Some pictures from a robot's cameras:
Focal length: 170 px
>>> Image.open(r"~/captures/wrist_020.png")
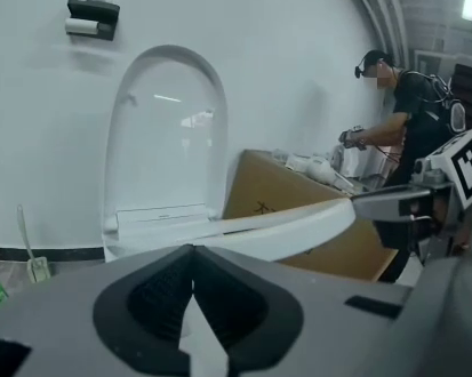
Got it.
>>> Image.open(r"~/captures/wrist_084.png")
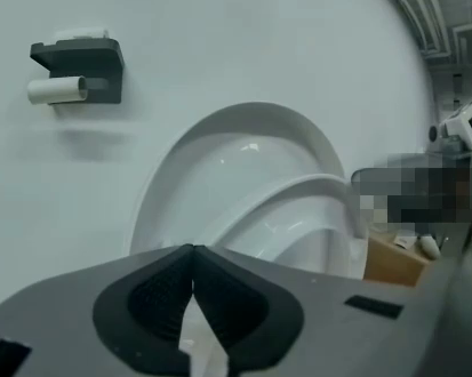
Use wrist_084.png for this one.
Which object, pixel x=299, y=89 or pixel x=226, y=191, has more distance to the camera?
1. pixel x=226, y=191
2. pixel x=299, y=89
2
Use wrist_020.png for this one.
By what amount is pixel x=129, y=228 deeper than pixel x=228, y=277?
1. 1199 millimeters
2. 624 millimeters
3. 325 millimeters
3
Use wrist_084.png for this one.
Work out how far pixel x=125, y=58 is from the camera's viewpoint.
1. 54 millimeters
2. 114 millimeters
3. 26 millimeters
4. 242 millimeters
4
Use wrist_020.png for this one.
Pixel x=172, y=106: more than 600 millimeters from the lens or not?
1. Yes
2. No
2
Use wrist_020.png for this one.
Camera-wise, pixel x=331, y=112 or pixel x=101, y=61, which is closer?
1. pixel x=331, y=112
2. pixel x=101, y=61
2
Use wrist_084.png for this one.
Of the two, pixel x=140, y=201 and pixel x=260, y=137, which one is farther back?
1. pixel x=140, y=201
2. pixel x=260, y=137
2
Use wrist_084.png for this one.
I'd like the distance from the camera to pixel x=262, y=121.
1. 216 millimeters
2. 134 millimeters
1
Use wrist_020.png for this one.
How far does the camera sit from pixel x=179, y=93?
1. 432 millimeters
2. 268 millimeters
1
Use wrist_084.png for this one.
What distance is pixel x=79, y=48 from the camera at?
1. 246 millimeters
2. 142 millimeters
2
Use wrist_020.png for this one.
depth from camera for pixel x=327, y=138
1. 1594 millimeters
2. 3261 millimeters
1
